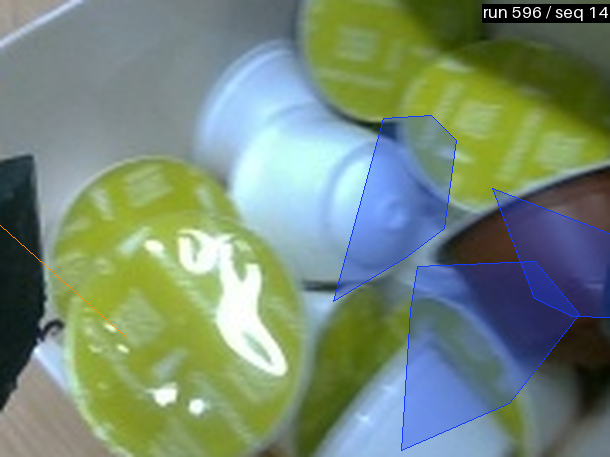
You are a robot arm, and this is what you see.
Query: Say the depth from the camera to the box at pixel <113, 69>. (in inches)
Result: 7.0 inches.
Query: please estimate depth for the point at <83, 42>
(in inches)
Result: 6.6 inches.
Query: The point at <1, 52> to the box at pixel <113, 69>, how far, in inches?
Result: 1.3 inches.
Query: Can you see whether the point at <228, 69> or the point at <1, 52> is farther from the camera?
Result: The point at <228, 69>.
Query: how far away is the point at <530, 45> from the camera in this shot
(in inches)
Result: 8.0 inches.
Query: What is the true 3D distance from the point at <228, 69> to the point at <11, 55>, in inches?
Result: 2.8 inches.
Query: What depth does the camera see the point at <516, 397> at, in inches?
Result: 6.9 inches.
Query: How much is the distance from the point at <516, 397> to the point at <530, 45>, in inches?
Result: 3.7 inches.
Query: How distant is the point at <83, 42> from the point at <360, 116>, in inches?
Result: 3.1 inches.
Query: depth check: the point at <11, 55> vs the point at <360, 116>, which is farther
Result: The point at <360, 116>.
